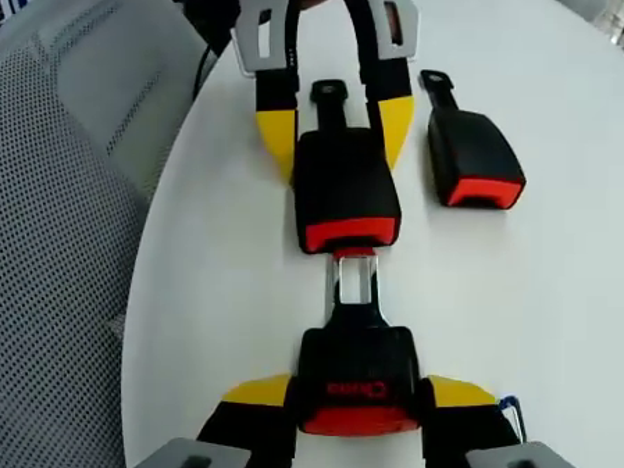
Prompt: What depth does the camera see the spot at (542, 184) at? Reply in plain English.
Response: From the viewpoint of this photo, the spot at (542, 184) is 17.2 centimetres away.

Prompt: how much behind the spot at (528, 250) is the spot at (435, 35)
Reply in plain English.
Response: The difference in camera distance, the spot at (435, 35) minus the spot at (528, 250), is 14.0 centimetres.

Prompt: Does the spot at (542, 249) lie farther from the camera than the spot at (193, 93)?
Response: no

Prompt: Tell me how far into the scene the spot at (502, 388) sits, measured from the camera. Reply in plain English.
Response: The spot at (502, 388) has a depth from the camera of 11.5 centimetres.

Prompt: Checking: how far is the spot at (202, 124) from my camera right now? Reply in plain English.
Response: The spot at (202, 124) has a depth from the camera of 22.6 centimetres.

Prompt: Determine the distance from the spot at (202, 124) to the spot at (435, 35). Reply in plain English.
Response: As the crow flies, the spot at (202, 124) to the spot at (435, 35) is 30.0 centimetres.

